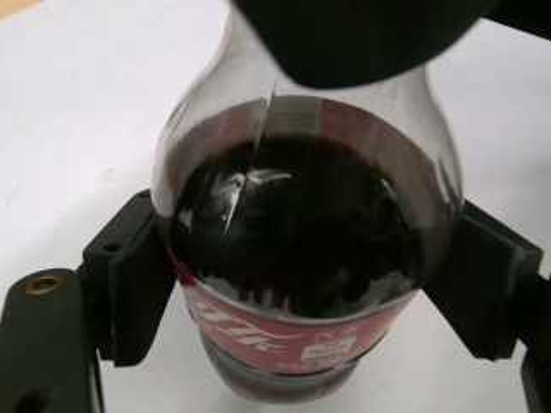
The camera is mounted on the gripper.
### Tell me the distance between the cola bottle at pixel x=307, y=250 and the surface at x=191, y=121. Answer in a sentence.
I get 0.033 m.

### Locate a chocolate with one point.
No chocolate in view, so I can't say.

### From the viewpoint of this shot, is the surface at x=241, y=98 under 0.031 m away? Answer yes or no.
No.

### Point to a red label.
x=281, y=336

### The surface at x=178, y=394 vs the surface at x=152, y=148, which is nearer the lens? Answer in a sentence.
That's the surface at x=178, y=394.

